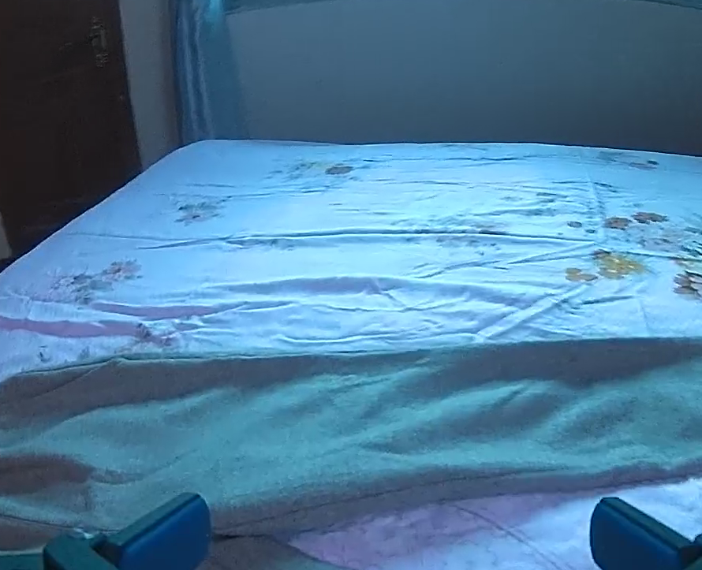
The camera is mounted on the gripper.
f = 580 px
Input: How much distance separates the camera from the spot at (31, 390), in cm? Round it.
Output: Around 53 cm.
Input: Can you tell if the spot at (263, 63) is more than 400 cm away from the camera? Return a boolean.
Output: False
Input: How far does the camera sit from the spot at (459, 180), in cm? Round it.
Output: It's 105 cm away.
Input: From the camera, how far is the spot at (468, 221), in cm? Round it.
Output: The camera is 85 cm from the spot at (468, 221).
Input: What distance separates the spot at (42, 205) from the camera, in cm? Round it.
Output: Depth: 226 cm.
